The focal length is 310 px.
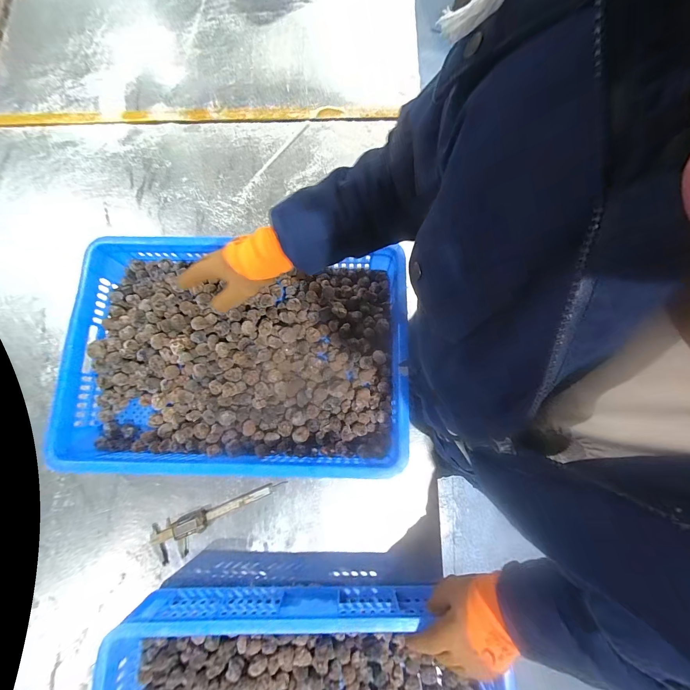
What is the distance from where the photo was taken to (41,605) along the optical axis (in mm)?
551

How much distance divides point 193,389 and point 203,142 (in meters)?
0.586

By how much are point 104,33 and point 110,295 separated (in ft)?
2.505

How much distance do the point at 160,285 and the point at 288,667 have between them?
2.255 ft

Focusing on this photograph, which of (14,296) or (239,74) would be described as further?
(239,74)

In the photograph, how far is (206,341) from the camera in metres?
0.597

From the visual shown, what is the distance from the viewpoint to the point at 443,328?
216 mm

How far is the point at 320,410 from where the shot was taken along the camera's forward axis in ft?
1.874

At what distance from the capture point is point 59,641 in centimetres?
53.7

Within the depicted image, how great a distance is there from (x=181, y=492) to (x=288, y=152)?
0.760 m

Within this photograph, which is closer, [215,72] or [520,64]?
[520,64]

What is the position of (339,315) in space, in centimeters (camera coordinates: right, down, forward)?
(-1.0, -5.6, 59.9)

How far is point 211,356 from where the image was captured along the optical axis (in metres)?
0.602

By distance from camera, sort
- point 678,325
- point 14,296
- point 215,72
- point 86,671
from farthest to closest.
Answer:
1. point 215,72
2. point 14,296
3. point 86,671
4. point 678,325

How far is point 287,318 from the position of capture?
602 mm

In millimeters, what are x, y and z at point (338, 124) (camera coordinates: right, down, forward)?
(-15, -529, 740)

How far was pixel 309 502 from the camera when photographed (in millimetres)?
575

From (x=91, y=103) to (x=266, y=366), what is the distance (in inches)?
31.60

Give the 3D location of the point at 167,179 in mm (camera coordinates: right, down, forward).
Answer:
(-403, -377, 703)

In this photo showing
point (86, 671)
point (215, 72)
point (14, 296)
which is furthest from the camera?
point (215, 72)

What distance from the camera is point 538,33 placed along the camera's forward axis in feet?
0.469

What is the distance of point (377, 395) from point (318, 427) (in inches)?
4.86

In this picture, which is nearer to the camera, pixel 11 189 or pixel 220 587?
pixel 220 587
